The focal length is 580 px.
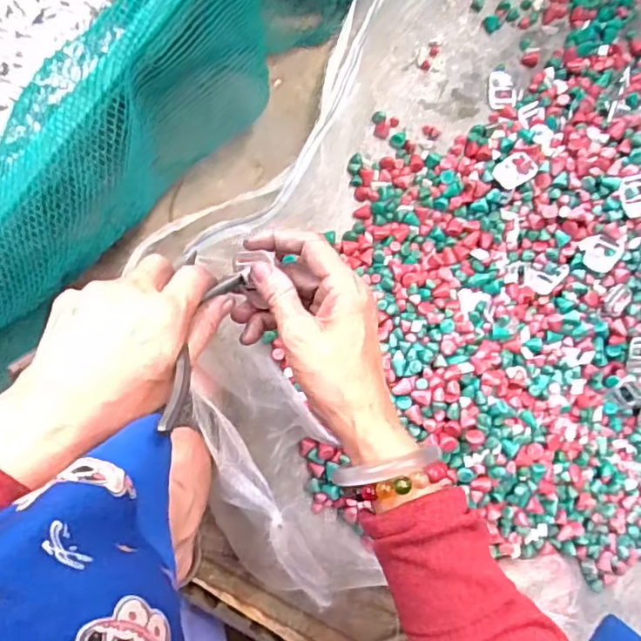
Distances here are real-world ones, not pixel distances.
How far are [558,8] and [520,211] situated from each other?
0.23 meters

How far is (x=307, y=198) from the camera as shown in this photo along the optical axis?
0.55 metres

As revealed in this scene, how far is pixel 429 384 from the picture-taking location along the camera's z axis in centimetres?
50.3

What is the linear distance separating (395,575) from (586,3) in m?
0.61

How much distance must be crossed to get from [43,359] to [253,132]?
0.34m

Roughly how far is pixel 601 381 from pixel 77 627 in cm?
54.1

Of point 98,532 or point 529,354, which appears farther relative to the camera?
point 529,354

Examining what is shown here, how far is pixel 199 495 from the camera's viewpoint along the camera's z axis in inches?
16.61

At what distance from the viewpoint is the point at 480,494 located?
507 mm

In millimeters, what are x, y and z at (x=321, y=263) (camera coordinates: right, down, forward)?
(1, -33, 332)

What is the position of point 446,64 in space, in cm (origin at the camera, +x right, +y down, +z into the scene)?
(12.9, -26.4, 59.5)

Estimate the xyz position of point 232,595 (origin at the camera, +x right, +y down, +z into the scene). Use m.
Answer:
(-0.079, 0.248, 0.523)

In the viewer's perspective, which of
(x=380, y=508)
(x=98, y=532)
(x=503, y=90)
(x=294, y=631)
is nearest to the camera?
(x=98, y=532)

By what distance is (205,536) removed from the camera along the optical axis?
51.0cm

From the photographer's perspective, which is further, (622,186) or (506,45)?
(506,45)

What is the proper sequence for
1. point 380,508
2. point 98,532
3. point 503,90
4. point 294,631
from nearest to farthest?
point 98,532, point 380,508, point 294,631, point 503,90

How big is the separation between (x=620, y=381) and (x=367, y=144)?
34.2cm

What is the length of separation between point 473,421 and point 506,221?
0.680 feet

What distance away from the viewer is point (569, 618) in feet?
1.73

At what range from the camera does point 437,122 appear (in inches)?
23.11

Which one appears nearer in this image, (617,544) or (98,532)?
(98,532)

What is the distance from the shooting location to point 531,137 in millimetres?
575

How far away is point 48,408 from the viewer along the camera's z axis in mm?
277
